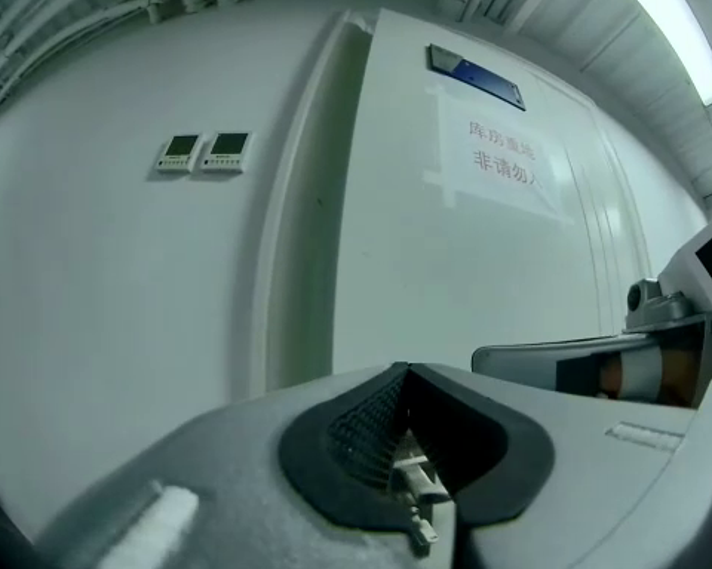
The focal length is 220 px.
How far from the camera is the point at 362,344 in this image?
0.254 m

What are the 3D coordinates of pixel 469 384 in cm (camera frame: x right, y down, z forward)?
(4.3, 4.1, 7.9)

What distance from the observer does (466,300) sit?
277 mm

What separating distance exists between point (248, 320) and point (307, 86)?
44.0 centimetres

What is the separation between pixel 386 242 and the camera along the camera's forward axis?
10.65 inches

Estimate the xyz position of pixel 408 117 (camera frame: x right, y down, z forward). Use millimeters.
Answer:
(76, -272, 298)

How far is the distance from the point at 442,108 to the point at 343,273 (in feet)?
1.149

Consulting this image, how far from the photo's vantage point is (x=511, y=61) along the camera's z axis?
38.7 centimetres

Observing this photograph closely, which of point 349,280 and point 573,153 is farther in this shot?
point 573,153

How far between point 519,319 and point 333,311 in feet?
0.904

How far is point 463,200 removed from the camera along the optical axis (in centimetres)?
29.3

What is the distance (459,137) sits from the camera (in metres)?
0.308

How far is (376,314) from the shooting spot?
26.0 cm

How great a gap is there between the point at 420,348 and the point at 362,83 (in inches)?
16.80

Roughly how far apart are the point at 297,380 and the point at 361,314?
0.438 feet

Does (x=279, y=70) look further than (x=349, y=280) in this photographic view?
Yes

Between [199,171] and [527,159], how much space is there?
0.633 m

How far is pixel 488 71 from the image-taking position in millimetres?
348

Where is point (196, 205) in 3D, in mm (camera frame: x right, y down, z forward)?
(-271, -123, 333)

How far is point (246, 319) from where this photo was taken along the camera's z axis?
0.310 m
